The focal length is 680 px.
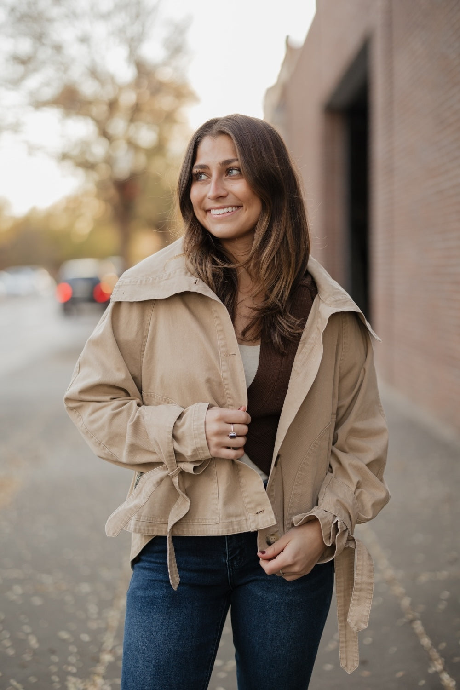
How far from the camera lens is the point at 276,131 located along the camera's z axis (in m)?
1.94

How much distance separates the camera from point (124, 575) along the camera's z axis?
4039mm

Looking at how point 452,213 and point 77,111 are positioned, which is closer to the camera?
point 452,213

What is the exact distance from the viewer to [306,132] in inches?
663

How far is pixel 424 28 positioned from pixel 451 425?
424 centimetres

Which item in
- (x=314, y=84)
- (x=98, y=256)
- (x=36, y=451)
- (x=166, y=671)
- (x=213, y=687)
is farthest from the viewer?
(x=98, y=256)

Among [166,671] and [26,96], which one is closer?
[166,671]

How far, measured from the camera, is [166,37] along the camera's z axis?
15125mm

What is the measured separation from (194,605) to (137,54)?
601 inches

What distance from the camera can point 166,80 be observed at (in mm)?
15672

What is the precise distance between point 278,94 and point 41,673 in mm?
20320

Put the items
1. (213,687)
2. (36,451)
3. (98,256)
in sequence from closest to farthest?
(213,687) < (36,451) < (98,256)

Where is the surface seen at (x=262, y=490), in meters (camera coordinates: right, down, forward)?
(0.09, 0.38, 1.78)

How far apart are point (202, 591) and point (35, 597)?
7.66 feet

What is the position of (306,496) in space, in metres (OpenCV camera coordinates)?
(0.21, 0.42, 1.89)

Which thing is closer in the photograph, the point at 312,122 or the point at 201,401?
the point at 201,401

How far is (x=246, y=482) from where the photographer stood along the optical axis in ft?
5.91

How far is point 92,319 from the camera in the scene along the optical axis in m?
24.1

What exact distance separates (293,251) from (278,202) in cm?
15

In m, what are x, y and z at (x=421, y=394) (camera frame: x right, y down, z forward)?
(2.25, 0.58, 7.96)

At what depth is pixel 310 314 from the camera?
192 centimetres

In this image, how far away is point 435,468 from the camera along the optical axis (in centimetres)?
581

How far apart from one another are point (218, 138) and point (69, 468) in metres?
4.85
